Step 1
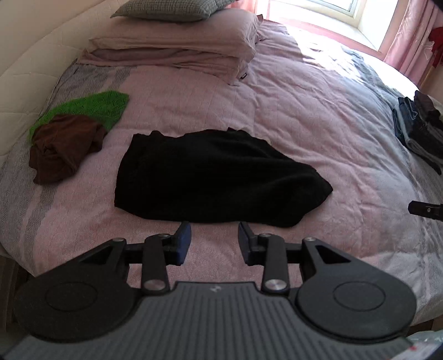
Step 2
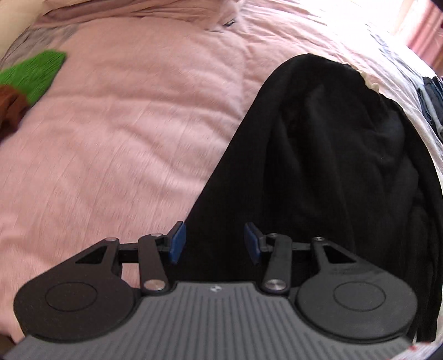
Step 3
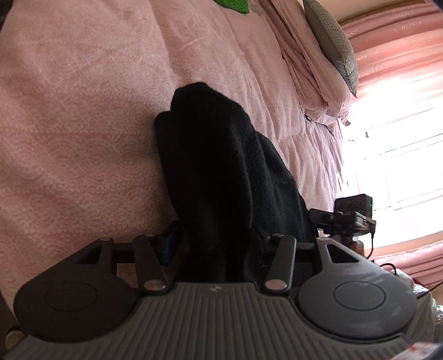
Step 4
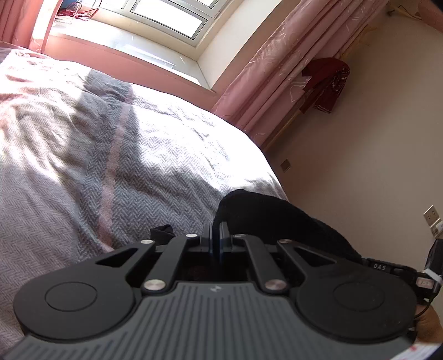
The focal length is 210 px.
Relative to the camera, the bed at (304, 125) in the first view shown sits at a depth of 23.0 in.
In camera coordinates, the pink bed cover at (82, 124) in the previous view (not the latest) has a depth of 4.6 in.
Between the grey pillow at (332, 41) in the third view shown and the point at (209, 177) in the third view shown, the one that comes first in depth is the point at (209, 177) in the third view shown.
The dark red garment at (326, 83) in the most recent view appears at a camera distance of 46.8 in.
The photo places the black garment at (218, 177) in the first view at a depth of 17.1 in.
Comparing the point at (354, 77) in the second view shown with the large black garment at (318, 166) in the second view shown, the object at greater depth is the point at (354, 77) in the second view shown.
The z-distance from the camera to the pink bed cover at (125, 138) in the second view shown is 10.0 in.
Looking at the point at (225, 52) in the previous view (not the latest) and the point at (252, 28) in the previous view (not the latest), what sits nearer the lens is the point at (225, 52) in the previous view (not the latest).
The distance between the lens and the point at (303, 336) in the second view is 1.5 in.
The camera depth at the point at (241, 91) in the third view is 12.3 in.
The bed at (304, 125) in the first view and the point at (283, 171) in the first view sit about 9.1 in from each other.
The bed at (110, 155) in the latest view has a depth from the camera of 15.5 in.
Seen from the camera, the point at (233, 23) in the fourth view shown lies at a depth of 53.9 in.
